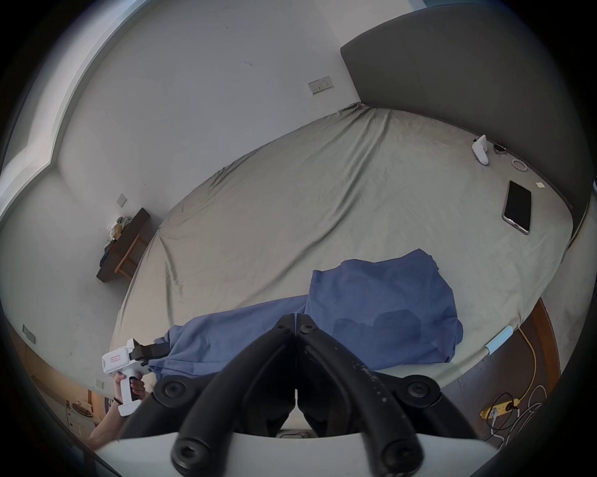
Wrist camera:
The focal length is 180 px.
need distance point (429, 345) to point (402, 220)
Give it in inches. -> ~9.0 in
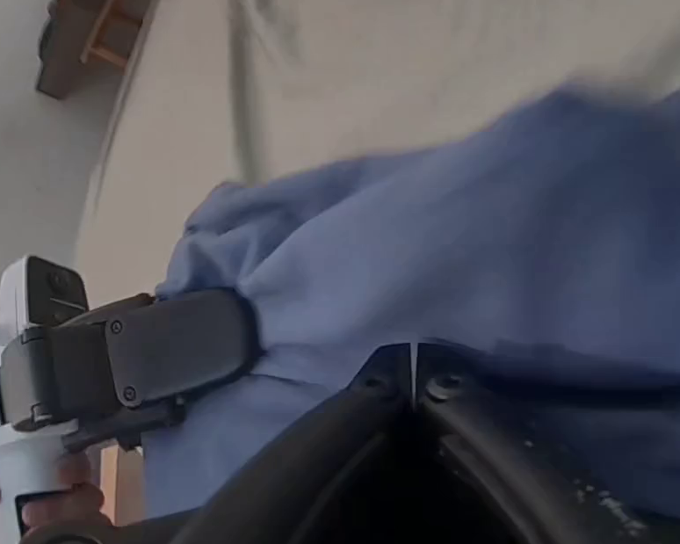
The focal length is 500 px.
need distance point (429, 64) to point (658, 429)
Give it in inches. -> ~7.4 in
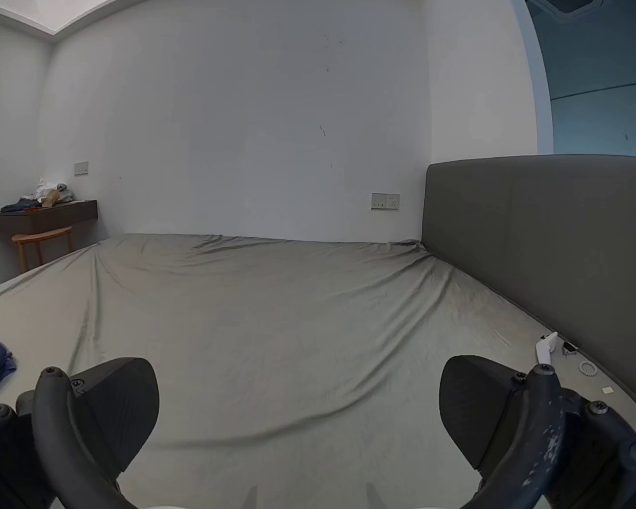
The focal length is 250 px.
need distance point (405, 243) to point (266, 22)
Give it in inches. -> ~65.9 in
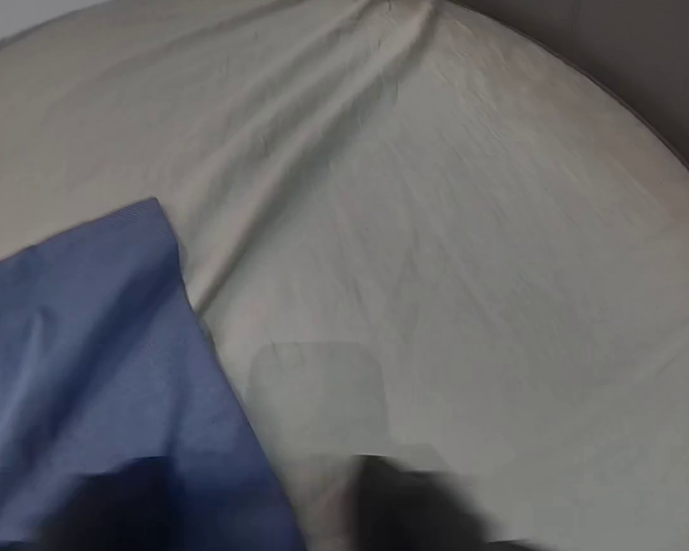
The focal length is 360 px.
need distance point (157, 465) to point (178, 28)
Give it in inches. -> ~19.0 in
